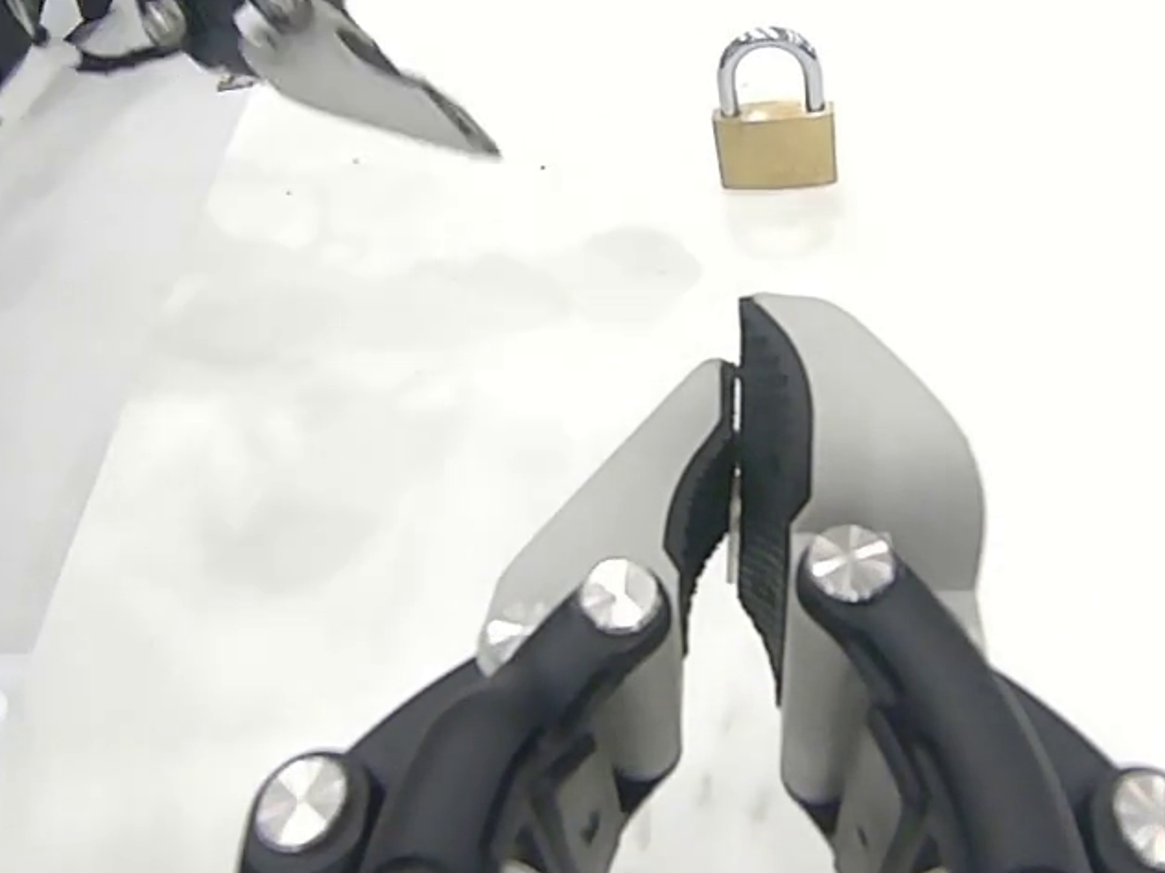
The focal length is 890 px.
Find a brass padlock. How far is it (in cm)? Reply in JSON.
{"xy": [775, 146], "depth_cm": 32.8}
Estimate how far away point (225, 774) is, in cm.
21.5
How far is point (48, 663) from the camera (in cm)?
24.4
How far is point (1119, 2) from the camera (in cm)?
39.8
